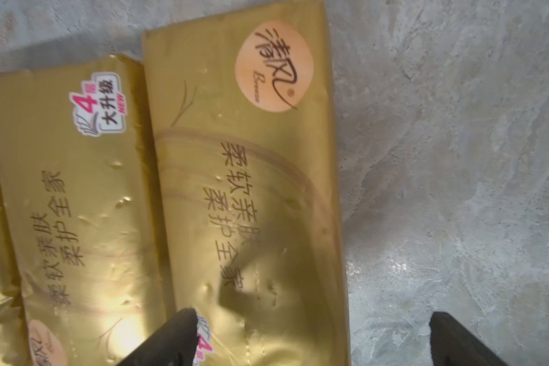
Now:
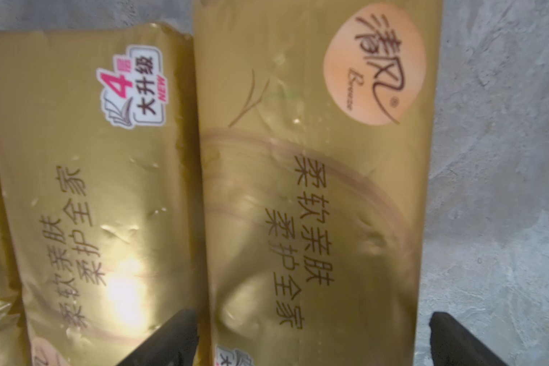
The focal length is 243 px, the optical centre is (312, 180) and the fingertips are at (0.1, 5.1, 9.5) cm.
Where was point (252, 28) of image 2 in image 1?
[182, 49]
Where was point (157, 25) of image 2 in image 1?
[115, 56]
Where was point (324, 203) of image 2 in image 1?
[247, 178]
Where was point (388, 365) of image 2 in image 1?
[317, 312]
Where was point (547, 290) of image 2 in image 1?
[495, 257]
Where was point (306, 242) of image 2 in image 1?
[237, 212]
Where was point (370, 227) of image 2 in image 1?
[286, 194]
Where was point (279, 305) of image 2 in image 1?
[222, 269]
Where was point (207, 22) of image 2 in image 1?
[151, 49]
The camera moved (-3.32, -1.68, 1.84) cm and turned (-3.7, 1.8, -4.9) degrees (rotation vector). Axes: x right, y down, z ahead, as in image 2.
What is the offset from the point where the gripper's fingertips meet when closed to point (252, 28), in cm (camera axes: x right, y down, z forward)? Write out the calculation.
In image 1: (182, 49)
Lens distortion: small
With the camera's turn undone = (182, 49) rotated by (3.7, -1.8, 4.9) degrees = (180, 14)
Shift in x = 180 − 252 = -72 px
Pixels from centre = 180 − 312 = -132 px
Depth = (focal length × move right − pixels from centre × move ahead) ÷ shift = (243 × (-3.32) − (-132) × 1.84) ÷ (-72) = (-806.76 − (-242.88)) ÷ (-72) = -563.88 ÷ (-72) = 7.8 cm
Right of the camera ≈ -1.9 cm
Down from the camera ≈ -4.6 cm
From the fingertips = (right, down, depth) − fingertips = (-1.9, -4.6, 7.8) − (0.1, 5.1, 9.5) = (-2.0, -9.7, -1.7) cm
If I closed now, would that point be between the fingertips? no
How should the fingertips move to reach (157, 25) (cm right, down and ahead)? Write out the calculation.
In image 1: (115, 56)
Lens distortion: small
With the camera's turn undone = (115, 56) rotated by (3.7, -1.8, 4.9) degrees = (107, 14)
Shift in x = 107 − 157 = -50 px
Pixels from centre = 107 − 312 = -205 px
Depth = (focal length × move right − pixels from centre × move ahead) ÷ shift = (243 × (-3.32) − (-205) × 1.84) ÷ (-50) = (-806.76 − (-377.2)) ÷ (-50) = -429.56 ÷ (-50) = 8.6 cm
Right of the camera ≈ -5.5 cm
Down from the camera ≈ -5.1 cm
From the fingertips = (right, down, depth) − fingertips = (-5.5, -5.1, 8.6) − (0.1, 5.1, 9.5) = (-5.6, -10.2, -0.9) cm
If I closed now, would that point be between the fingertips? no
